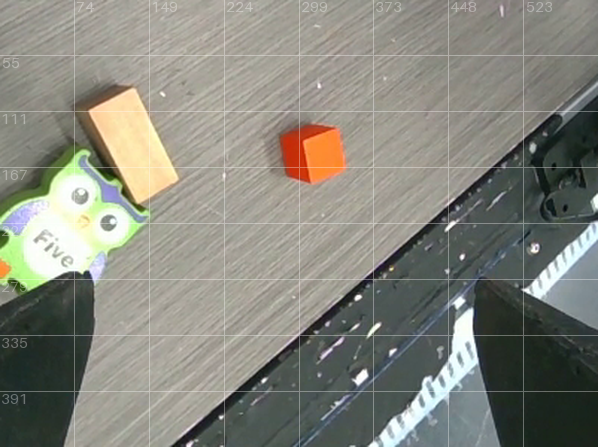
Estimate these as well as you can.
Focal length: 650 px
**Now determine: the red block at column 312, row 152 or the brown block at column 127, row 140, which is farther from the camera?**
The red block.

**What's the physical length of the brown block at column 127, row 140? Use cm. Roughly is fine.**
5 centimetres.

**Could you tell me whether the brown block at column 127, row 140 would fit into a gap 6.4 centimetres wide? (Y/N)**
Y.

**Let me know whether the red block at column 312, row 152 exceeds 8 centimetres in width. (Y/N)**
N.

